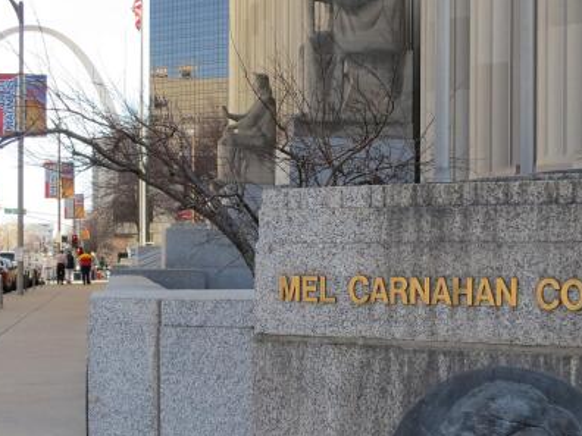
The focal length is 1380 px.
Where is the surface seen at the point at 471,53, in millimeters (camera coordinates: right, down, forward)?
(2854, -2601, 21959)

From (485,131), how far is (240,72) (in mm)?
25307

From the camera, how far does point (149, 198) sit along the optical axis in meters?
23.6

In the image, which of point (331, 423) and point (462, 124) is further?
point (462, 124)

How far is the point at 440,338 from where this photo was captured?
4581 mm

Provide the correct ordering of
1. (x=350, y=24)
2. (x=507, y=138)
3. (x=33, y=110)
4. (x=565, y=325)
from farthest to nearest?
1. (x=350, y=24)
2. (x=507, y=138)
3. (x=33, y=110)
4. (x=565, y=325)

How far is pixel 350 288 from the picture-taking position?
4795 millimetres

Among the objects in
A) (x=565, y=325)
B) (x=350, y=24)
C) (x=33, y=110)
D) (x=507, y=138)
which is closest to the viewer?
(x=565, y=325)

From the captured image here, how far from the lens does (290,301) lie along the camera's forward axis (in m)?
4.94

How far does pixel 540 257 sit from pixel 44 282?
7735 cm

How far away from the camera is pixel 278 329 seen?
4.97 meters

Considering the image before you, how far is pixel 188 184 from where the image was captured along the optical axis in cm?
1189

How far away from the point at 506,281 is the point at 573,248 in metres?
0.26

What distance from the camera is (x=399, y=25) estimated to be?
24638 millimetres

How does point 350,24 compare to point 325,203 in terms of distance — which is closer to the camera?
point 325,203

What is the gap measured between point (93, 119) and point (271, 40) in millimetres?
33763

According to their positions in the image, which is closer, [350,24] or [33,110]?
[33,110]

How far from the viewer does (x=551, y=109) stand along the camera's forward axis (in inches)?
685

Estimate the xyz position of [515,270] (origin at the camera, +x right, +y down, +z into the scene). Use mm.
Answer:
(724, 170, 4424)

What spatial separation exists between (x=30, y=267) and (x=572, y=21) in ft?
189

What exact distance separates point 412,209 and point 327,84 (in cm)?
1454

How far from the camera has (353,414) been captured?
4.76m

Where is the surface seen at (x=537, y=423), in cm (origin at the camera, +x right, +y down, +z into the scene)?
(78, 65, 434)
